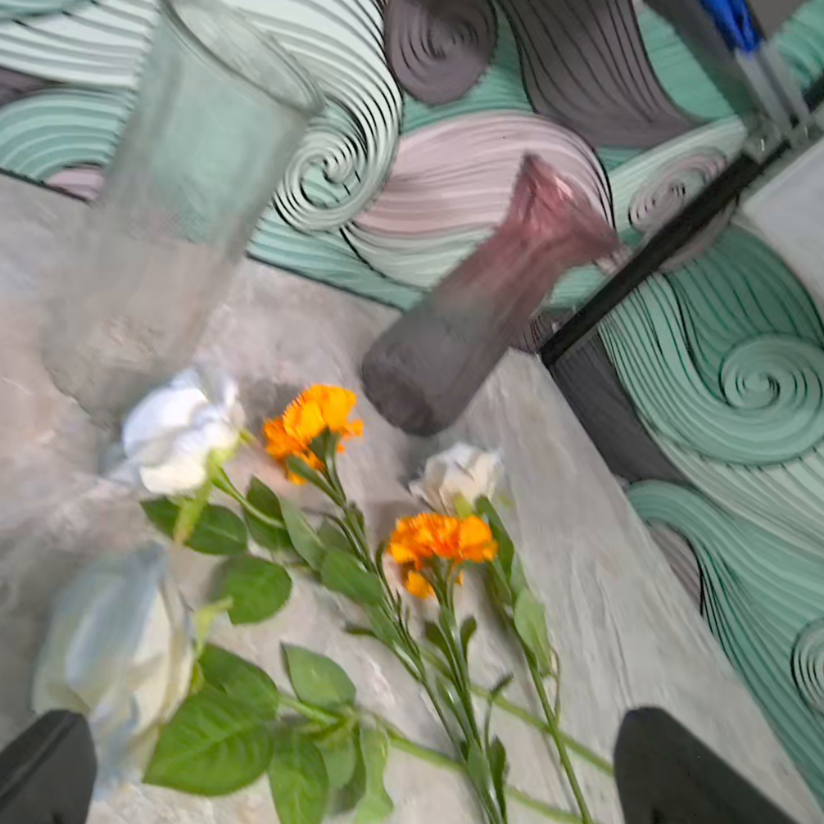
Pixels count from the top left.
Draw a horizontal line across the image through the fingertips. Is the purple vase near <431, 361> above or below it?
Above.

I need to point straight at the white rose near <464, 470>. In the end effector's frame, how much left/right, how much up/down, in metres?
right 0.085, down 0.131

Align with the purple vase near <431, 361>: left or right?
right

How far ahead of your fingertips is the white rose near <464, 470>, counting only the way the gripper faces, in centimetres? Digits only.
29.7

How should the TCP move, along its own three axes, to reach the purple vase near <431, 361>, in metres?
right 0.067, down 0.079, forward 0.378

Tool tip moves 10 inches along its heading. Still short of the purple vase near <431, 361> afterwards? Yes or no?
Yes.

